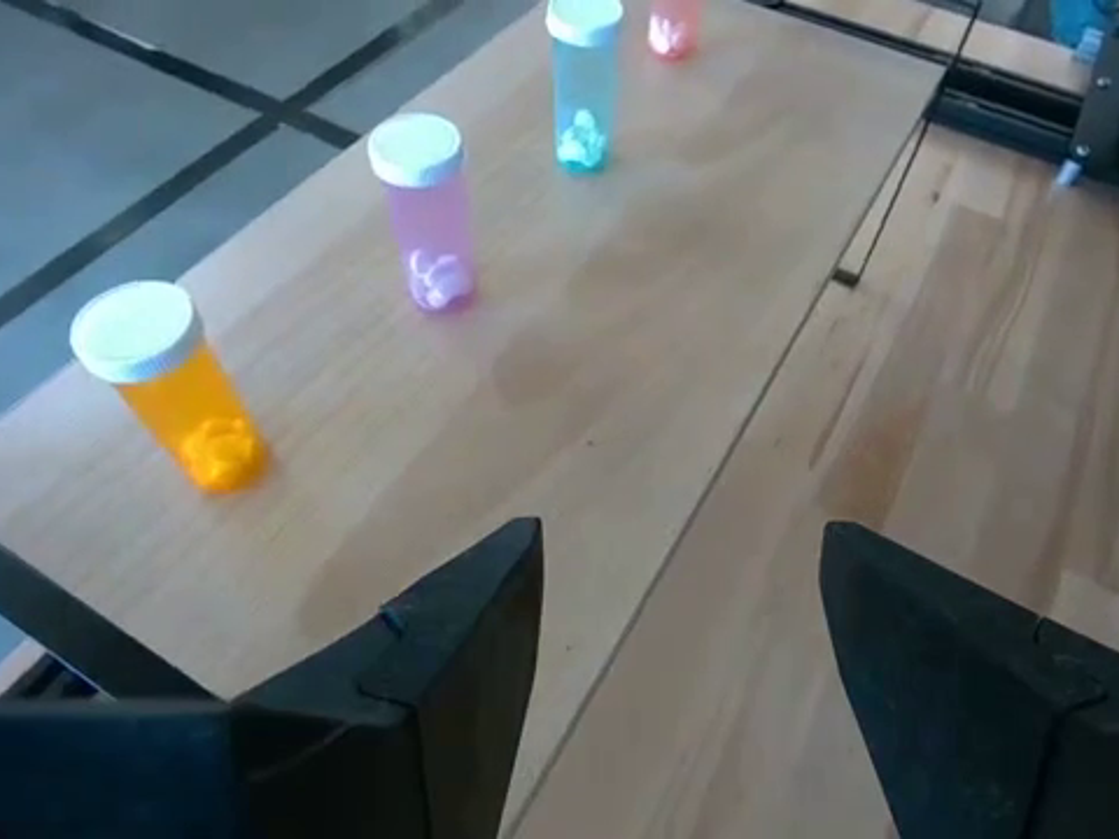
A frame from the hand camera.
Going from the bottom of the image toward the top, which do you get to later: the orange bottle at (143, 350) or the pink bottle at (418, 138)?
the pink bottle
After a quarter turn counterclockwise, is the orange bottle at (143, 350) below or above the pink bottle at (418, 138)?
below
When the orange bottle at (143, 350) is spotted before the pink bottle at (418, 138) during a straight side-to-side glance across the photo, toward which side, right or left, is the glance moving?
right
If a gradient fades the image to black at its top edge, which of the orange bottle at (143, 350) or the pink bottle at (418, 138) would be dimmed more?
the pink bottle
